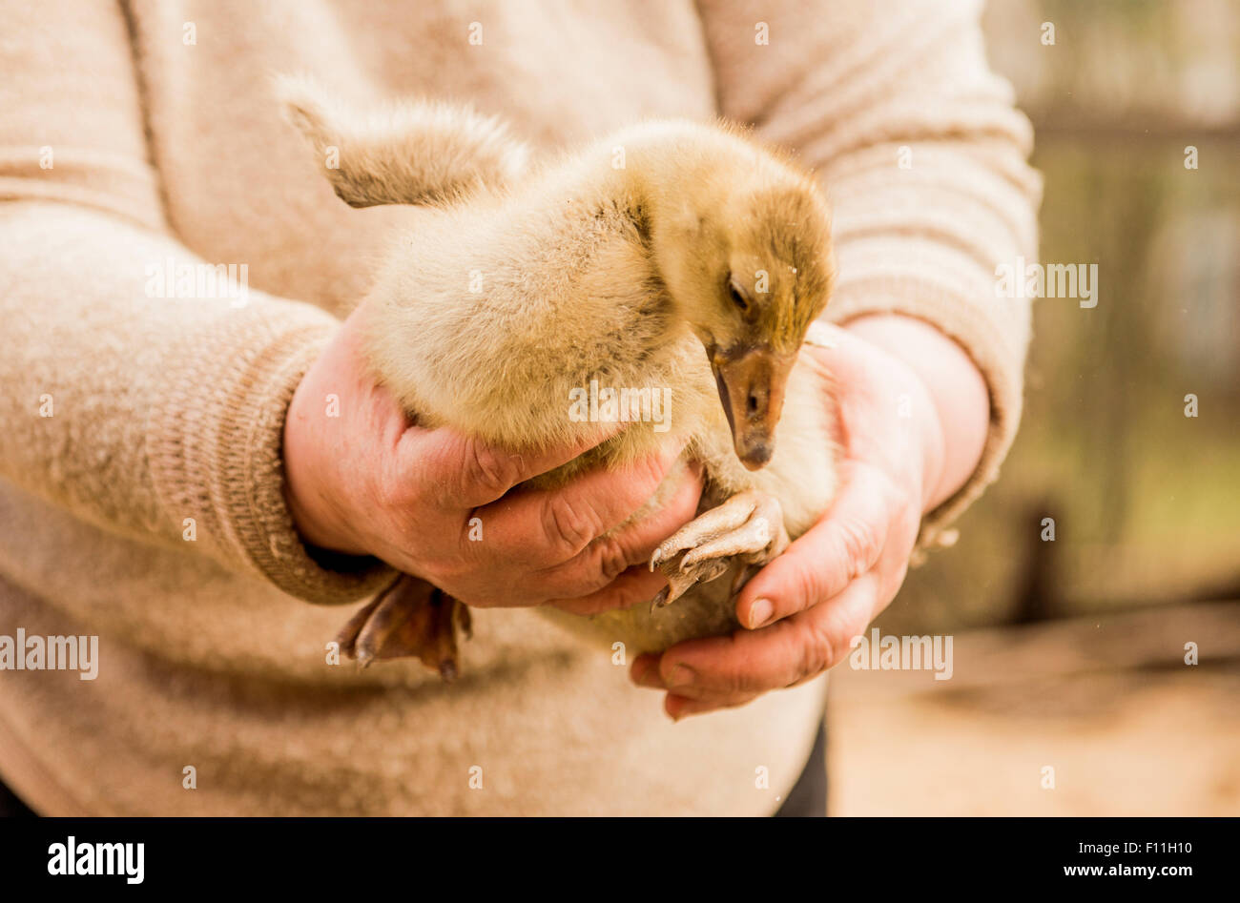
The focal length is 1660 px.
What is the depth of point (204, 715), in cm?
68.1
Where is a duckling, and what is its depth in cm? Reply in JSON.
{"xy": [588, 318], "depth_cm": 52.9}
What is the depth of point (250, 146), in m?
0.670
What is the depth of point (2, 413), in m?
0.604
